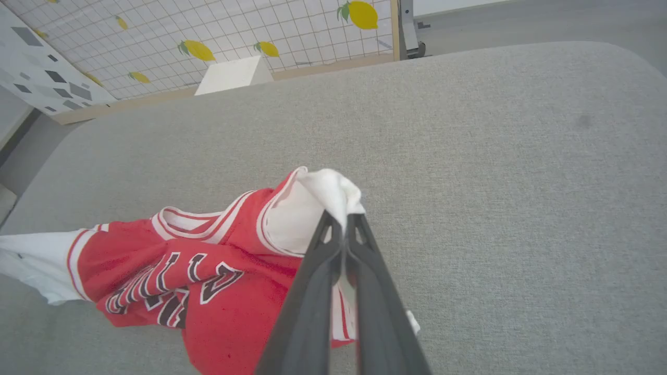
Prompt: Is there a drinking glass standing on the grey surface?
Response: No, there isn't.

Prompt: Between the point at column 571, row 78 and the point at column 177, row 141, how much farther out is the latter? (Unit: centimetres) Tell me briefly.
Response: Looks like 10.3 cm.

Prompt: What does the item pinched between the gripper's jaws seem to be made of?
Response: Fabric

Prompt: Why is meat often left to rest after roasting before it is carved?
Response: Resting helps the meat hold on to its juices when it is cut.

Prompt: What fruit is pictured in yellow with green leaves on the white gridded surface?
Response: Lemons

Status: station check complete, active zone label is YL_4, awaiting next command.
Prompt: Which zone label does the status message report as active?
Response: YL_4

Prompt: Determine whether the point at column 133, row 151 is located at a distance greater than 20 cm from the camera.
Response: Yes.

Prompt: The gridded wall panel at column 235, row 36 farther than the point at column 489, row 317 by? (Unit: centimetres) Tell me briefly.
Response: Roughly 64.7 cm.

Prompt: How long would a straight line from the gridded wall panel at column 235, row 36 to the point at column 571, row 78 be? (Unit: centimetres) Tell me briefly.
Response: About 90.5 cm, straight-line.

